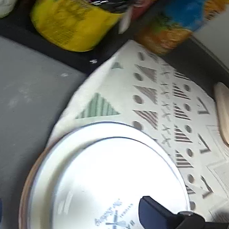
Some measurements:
**Question:** Does the camera see the spot at pixel (197, 167) from a shorter distance than the white plate @ (118, 202)?
**Answer:** no

**Question:** Farther one, the spot at pixel (147, 150) or the larger plate @ (37, 184)?
**Answer:** the spot at pixel (147, 150)

**Question:** Say which is more distant from the camera: the spot at pixel (90, 63) or the spot at pixel (183, 156).
**Answer:** the spot at pixel (183, 156)

**Question:** The spot at pixel (109, 190) — depth (inches)? Roughly is fine.
**Answer:** approx. 10 inches

**Question:** How far back from the lens is the spot at pixel (22, 150) (inches)? Roughly is fine.
**Answer:** approx. 9 inches

